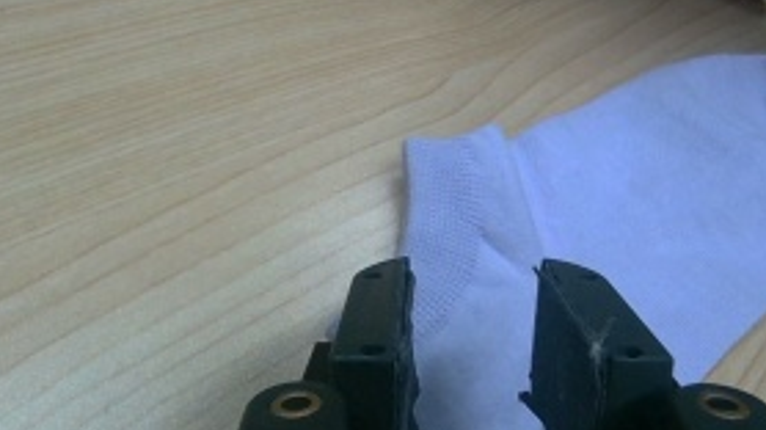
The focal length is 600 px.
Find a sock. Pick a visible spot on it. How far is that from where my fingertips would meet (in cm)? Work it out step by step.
Where the fingertips would meet: pixel (469, 332), depth ≈ 11.4 cm
Sock: pixel (687, 188), depth ≈ 17.4 cm
Forward = object depth − fingertip depth = 17.4 − 11.4 = 6.0 cm
Right of the fingertips ≈ 6.9 cm
Down from the fingertips ≈ -3.8 cm
Straight-line distance = √(forward² + right² + down²) = √(6.0² + 6.9² + (-3.8)²) = 9.9 cm
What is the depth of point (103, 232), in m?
0.133
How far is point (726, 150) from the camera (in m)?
0.185
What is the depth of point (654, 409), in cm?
7.2
